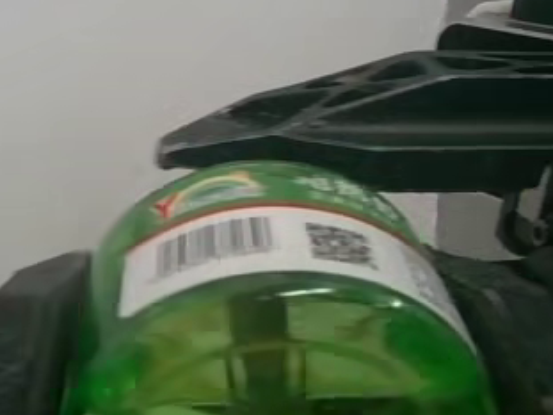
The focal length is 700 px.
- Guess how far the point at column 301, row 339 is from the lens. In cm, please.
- Approximately 6.7 centimetres.
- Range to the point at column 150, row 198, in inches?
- That's 3.3 inches.
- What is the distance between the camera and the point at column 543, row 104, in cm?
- I'd estimate 10.7 centimetres.
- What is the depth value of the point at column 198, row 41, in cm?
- Somewhere near 29.7 centimetres.
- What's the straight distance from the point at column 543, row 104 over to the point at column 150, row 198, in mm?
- ~61 millimetres
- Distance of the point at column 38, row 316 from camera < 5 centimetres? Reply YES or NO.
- NO
